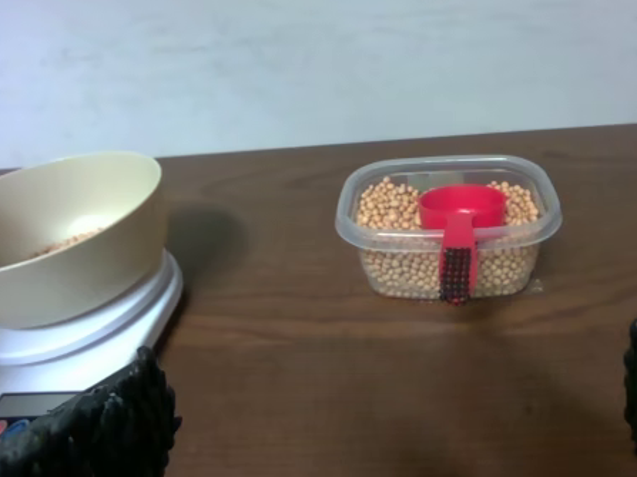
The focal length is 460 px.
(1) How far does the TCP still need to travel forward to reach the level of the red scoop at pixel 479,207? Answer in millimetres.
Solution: 250 mm.
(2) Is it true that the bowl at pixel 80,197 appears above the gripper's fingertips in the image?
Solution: Yep.
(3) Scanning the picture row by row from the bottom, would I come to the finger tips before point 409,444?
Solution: Nope.
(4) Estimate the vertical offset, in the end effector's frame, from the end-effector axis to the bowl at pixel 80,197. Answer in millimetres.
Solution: Down by 78 mm.
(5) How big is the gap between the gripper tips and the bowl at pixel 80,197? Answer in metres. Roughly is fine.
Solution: 0.41 m.
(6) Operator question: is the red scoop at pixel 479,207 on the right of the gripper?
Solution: Yep.
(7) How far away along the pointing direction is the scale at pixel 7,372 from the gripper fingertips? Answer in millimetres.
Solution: 156 mm.
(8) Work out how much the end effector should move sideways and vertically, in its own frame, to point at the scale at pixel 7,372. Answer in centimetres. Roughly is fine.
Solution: Left by 24 cm, down by 14 cm.
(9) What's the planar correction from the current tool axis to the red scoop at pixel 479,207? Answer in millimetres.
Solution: Right by 72 mm, down by 66 mm.
